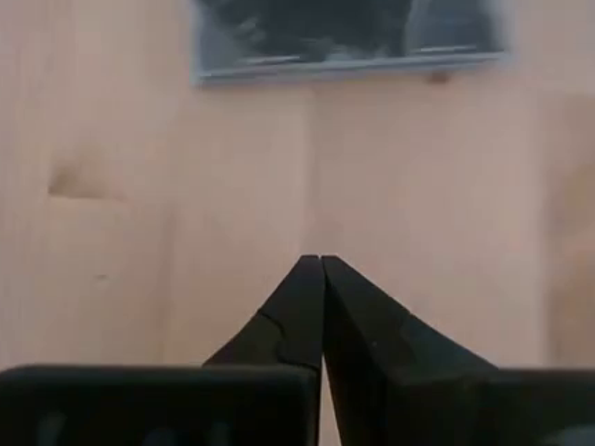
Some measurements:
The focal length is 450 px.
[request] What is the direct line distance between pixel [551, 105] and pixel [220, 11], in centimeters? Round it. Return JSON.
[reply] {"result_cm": 14}
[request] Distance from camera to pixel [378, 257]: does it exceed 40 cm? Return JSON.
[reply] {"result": false}
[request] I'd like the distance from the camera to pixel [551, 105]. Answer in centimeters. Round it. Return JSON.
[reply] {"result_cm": 19}
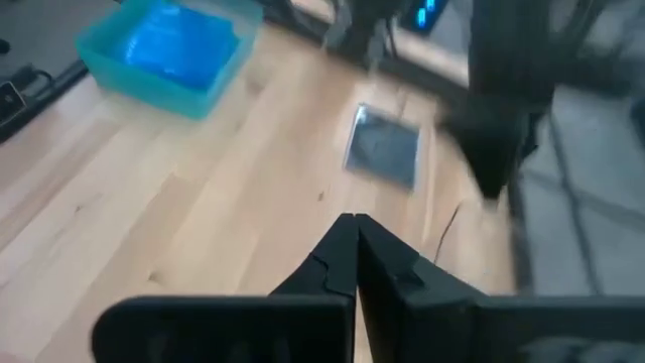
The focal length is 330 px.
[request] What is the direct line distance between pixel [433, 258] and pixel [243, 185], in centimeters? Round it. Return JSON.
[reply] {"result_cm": 30}
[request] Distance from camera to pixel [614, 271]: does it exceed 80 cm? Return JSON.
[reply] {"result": true}
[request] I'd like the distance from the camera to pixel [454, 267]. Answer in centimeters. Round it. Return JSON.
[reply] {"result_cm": 48}
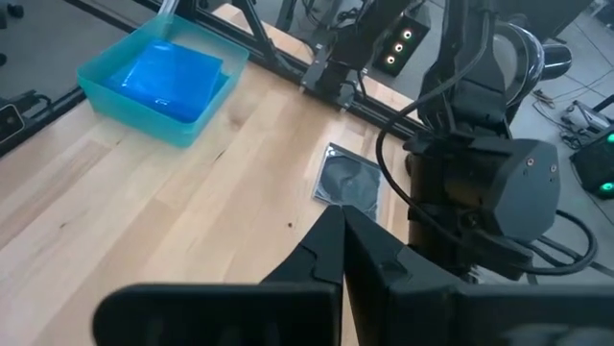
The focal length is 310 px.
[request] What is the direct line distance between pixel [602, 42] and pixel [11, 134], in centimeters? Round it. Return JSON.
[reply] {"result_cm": 618}
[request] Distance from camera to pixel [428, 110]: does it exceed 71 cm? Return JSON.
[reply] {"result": false}
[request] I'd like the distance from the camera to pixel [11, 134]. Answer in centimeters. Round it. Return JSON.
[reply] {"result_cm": 41}
